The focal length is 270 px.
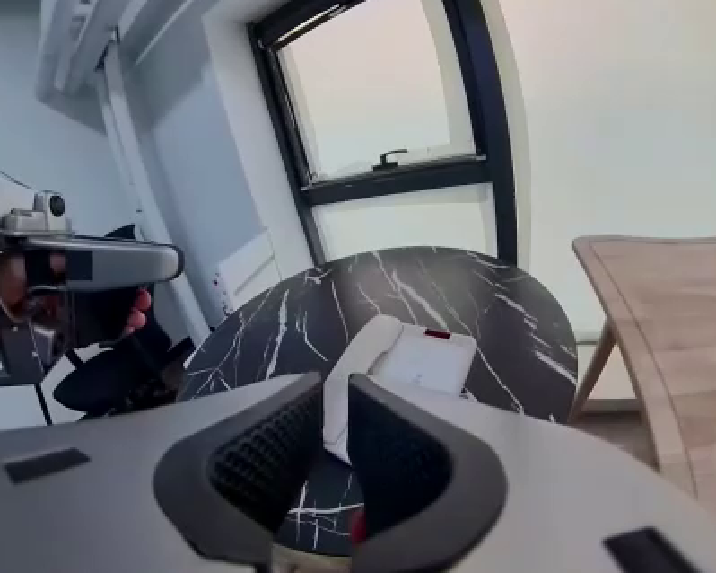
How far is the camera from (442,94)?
0.84 meters

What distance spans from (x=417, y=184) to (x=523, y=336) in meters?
0.77

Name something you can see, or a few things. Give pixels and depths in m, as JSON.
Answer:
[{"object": "telephone", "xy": [411, 365], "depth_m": 0.364}]

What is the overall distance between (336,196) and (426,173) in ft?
1.42

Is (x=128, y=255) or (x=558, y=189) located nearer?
(x=128, y=255)

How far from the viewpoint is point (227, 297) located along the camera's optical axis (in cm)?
78.1

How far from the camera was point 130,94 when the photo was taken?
3.326 feet

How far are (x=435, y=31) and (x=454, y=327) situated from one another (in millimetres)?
1011

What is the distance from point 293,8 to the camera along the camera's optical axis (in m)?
0.77

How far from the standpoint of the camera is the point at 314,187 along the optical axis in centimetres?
122.1

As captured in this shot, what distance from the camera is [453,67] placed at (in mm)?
765

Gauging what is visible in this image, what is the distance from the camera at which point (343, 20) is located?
79.2 cm

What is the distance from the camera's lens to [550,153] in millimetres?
793

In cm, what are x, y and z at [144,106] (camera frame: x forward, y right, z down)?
(109.4, -124.6, -101.3)

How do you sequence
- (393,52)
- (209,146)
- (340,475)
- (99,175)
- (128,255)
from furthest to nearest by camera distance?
1. (99,175)
2. (209,146)
3. (393,52)
4. (340,475)
5. (128,255)

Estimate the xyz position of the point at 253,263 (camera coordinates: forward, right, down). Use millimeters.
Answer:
(936, -376, -79)

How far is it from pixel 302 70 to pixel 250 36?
1.032 ft

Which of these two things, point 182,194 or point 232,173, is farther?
point 182,194
